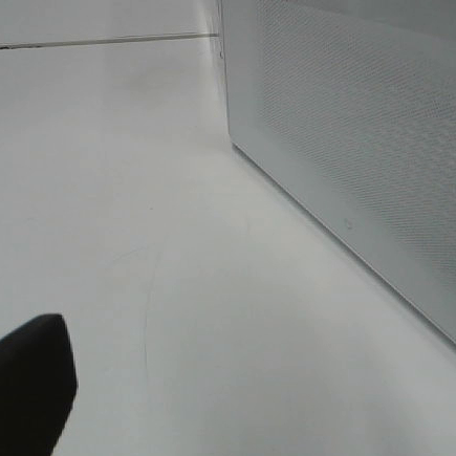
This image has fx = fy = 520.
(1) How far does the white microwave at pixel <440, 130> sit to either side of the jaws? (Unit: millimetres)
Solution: 92 mm to the right, roughly.
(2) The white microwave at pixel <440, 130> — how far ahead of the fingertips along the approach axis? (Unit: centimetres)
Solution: Around 18.5 cm forward.
